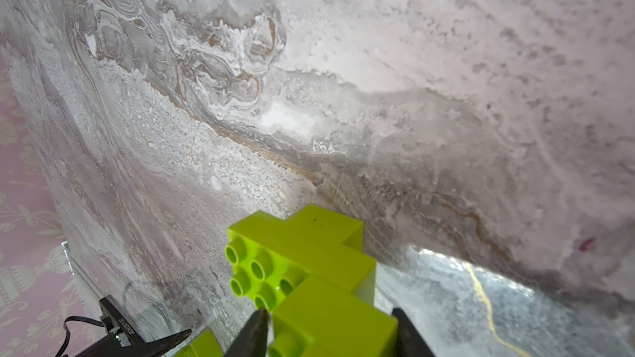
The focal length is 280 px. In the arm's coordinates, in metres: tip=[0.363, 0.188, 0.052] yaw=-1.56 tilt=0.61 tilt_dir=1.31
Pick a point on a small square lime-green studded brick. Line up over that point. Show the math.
Small square lime-green studded brick: pixel (321, 315)
Spot straight below the gripper: (376, 259)
Error right in the picture ≈ 0.006 m (as if seen from straight overhead; perspective puts the point's pixel left of the landing spot)
Error up in the picture ≈ 0.016 m (as if seen from straight overhead; perspective puts the point's pixel below the landing spot)
Picture right, in the arm's axes = (cos(yaw), sin(yaw)) = (cos(-1.56), sin(-1.56)) = (0.011, -1.000)
Picture up, in the arm's axes = (-sin(yaw), cos(yaw)) = (1.000, 0.011)
Move = error right * picture right + error up * picture up = 0.006 * (0.011, -1.000) + 0.016 * (1.000, 0.011) = (0.016, -0.006) m
Target = tip + move = (0.363, 0.188) + (0.016, -0.006) = (0.379, 0.182) m
Distance to move = sqrt(0.016^2 + (-0.006)^2) = 0.017 m
Lined up to begin with (within 0.02 m)? 0.017 < 0.02, so yes
